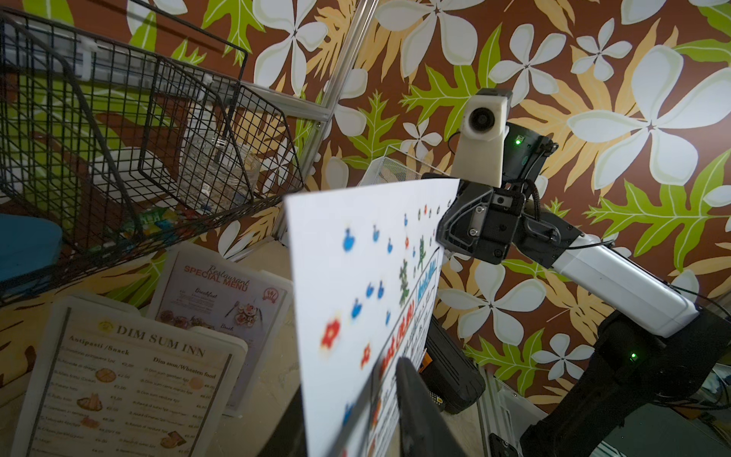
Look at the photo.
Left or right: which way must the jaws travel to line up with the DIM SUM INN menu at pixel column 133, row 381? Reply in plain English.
The DIM SUM INN menu at pixel column 133, row 381 lies to the gripper's left.
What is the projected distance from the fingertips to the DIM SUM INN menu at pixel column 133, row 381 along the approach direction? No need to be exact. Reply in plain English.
Measured along the approach axis, the fingertips are short of the DIM SUM INN menu at pixel column 133, row 381 by 4 inches.
